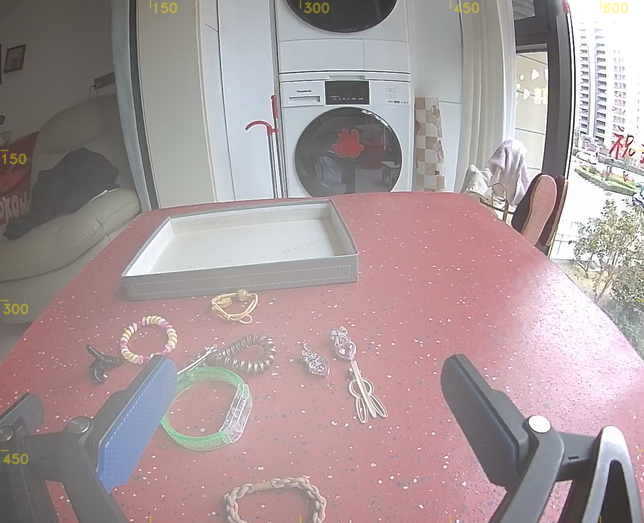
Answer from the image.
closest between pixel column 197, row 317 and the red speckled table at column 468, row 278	pixel column 197, row 317
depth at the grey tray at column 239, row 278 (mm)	346
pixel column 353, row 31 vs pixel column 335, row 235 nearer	pixel column 335, row 235
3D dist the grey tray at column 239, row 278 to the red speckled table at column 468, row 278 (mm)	282
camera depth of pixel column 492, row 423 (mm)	67
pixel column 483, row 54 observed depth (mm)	936
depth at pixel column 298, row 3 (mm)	1011
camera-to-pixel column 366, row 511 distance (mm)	144
